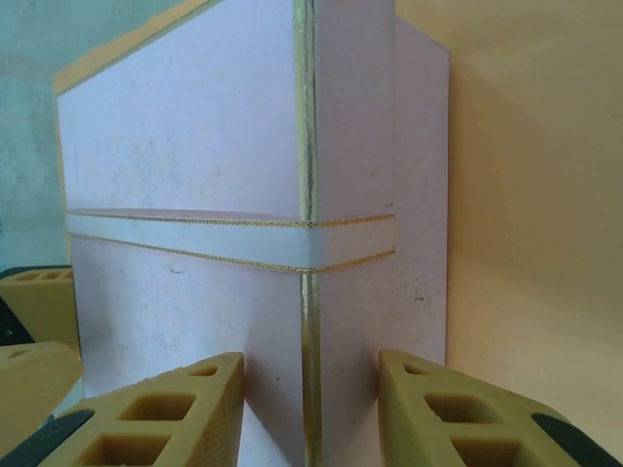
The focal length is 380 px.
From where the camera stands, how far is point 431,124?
115 millimetres

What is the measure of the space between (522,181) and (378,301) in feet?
0.203

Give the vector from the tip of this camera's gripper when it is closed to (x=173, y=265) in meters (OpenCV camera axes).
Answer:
(-0.040, -0.024, 0.017)

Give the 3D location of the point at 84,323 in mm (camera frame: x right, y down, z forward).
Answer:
(-102, 42, 172)

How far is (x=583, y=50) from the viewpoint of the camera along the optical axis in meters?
0.103

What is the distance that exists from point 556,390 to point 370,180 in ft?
0.295

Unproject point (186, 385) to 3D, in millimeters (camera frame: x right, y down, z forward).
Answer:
(-24, 30, 74)

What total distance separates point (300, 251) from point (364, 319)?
25 mm

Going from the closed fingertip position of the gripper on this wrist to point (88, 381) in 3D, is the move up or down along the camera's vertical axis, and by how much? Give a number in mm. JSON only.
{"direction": "down", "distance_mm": 35}

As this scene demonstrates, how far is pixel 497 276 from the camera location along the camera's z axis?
123 millimetres

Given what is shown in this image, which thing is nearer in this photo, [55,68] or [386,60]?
[386,60]

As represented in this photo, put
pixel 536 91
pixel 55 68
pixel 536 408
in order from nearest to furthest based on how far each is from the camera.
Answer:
1. pixel 536 408
2. pixel 536 91
3. pixel 55 68

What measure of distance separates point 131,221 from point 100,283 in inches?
1.74

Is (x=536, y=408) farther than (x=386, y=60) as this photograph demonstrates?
No

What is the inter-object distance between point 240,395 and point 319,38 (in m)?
0.079

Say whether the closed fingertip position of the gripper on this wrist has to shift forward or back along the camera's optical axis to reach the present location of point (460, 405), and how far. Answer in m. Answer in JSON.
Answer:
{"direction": "back", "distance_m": 0.022}

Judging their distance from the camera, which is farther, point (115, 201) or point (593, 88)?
point (115, 201)

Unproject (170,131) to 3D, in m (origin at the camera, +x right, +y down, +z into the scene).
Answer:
(-0.038, -0.027, 0.105)

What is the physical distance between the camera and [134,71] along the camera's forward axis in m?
0.114

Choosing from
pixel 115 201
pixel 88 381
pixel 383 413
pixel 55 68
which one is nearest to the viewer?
pixel 383 413

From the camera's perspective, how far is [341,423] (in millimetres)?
83

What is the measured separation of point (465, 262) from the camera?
12.8cm

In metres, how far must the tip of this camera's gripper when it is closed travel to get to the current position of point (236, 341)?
0.020

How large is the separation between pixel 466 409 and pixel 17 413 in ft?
0.443

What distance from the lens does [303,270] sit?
0.251ft

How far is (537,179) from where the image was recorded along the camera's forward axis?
0.371 feet

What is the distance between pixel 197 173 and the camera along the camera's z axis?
9.9 cm
